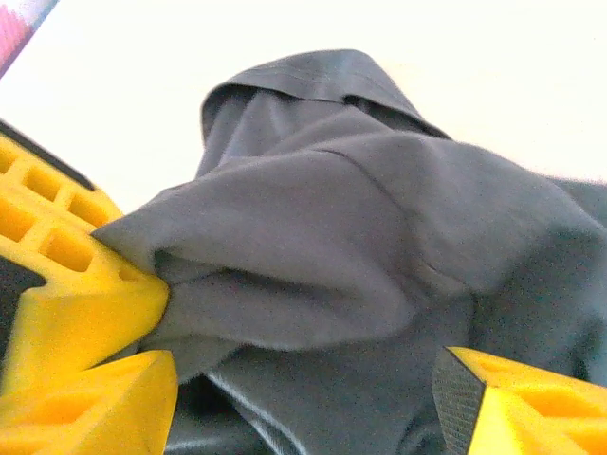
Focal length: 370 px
[INFO] the shirt seen at (360, 238) range from camera: 11.9 cm
[INFO] distant one of point (93, 427), point (306, 172): point (306, 172)
[INFO] point (77, 81) camera depth: 43.0 cm
[INFO] nearest pick (point (422, 214), point (83, 253)): point (83, 253)
[INFO] 3D distance between the shirt seen at (360, 238) and point (93, 427): 8.5 cm
[INFO] proximity winner point (125, 264) vs point (166, 128): point (125, 264)
